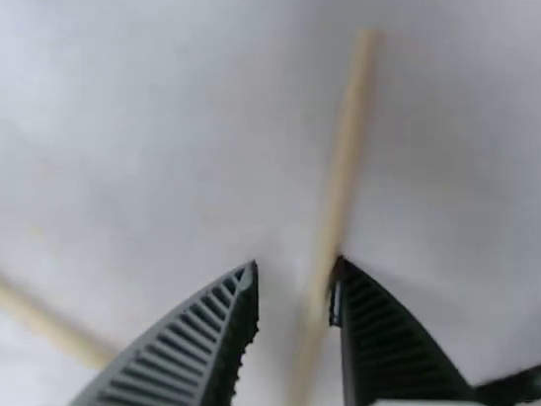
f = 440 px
1. Who's farther from the camera here, pixel [136, 275] or pixel [476, 160]?
My answer is pixel [136, 275].
2. Tell me the distance from the camera to pixel [520, 156].
About 128 millimetres from the camera.
3. Find the distance between pixel [532, 244] and the camera.
Its depth is about 137 millimetres.
4. Do you think pixel [316, 137] or pixel [372, 350] is closer to the camera?
Closer: pixel [372, 350]
5. Looking at this photo, what's the depth of pixel [396, 41]?
Somewhere near 120 millimetres.
6. How far are pixel [532, 244] and pixel [136, 275] from each other?
Best guess: 128 millimetres.
7. Can you estimate how far pixel [372, 350] is from pixel [396, 41]?
Just about 80 millimetres.
